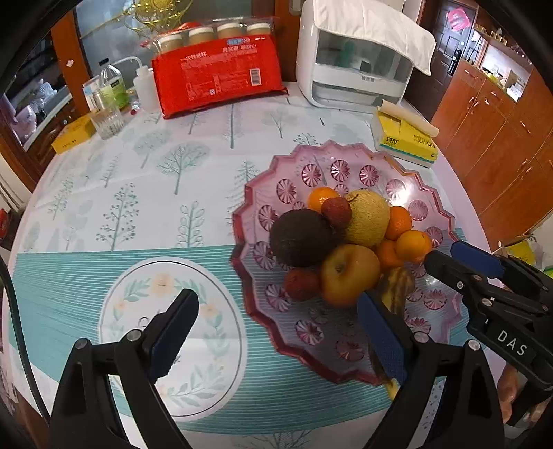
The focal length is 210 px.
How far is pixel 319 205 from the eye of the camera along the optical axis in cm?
22.8

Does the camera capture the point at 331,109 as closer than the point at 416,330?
No

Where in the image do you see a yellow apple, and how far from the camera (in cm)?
[349,273], 17.6 cm

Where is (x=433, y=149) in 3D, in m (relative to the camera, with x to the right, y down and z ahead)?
(0.319, -0.170, 0.313)

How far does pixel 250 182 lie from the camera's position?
8.28 inches

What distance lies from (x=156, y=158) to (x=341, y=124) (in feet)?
1.239

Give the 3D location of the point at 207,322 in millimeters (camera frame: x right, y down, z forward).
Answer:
(-75, 97, 211)

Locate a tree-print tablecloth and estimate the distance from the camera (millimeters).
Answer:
(138, 193), 289 millimeters

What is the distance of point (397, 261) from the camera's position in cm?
20.9

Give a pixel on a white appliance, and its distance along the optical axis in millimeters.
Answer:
[349, 69], 317 millimeters

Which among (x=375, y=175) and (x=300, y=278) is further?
(x=375, y=175)

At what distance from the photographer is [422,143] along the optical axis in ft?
1.028

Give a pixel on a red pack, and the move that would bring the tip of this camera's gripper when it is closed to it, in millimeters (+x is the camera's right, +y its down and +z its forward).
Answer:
(218,76), offset (-120, -368, 216)

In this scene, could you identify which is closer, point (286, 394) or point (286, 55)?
point (286, 394)

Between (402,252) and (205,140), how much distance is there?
36.2cm

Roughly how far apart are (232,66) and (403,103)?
2.860 m

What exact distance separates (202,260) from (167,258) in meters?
0.048

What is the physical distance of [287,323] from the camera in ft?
0.536

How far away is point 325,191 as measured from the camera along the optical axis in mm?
233

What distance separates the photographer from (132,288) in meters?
0.221

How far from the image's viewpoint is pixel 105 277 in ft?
0.729
